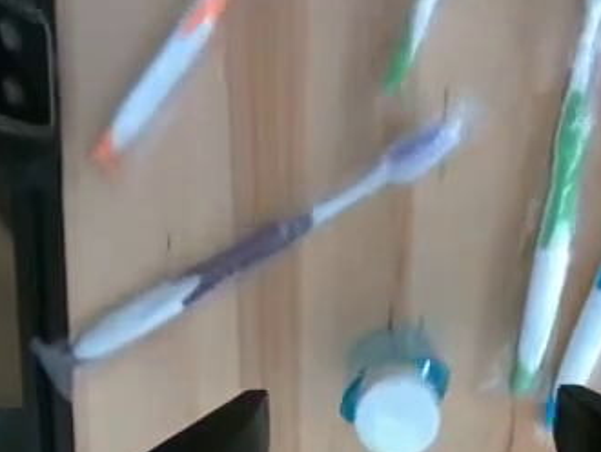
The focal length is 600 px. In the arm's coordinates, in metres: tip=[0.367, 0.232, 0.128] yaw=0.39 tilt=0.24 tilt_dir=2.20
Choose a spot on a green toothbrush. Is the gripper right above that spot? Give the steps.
Green toothbrush: pixel (576, 123)
Going straight down, the gripper lands at: (418, 364)
Error right in the image ≈ 0.062 m
Error up in the image ≈ 0.078 m
Image right, in the arm's axes = (cos(yaw), sin(yaw)) = (cos(0.39), sin(0.39)) = (0.925, 0.380)
Image up, in the arm's axes = (-sin(yaw), cos(yaw)) = (-0.380, 0.925)
Move = error right × image right + error up × image up = 0.062 × (0.925, 0.380) + 0.078 × (-0.380, 0.925) = (0.028, 0.096) m
Target = tip + move = (0.367, 0.232) + (0.028, 0.096) = (0.395, 0.328) m
Length of the move = √(0.028² + 0.096²) = 0.100 m
Lined up (within 0.02 m)? 0.100 ≥ 0.02, so no
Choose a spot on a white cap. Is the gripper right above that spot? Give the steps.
White cap: pixel (397, 407)
Going straight down, the gripper lands at: (418, 364)
Error right in the image ≈ -0.005 m
Error up in the image ≈ -0.010 m
Image right, in the arm's axes = (cos(yaw), sin(yaw)) = (cos(0.39), sin(0.39)) = (0.925, 0.380)
Image up, in the arm's axes = (-sin(yaw), cos(yaw)) = (-0.380, 0.925)
Move = error right × image right + error up × image up = -0.005 × (0.925, 0.380) + (-0.010) × (-0.380, 0.925) = (-0.001, -0.011) m
Target = tip + move = (0.367, 0.232) + (-0.001, -0.011) = (0.366, 0.221) m
Length of the move = √((-0.001)² + (-0.011)²) = 0.011 m
Lined up (within 0.02 m)? 0.011 < 0.02, so yes
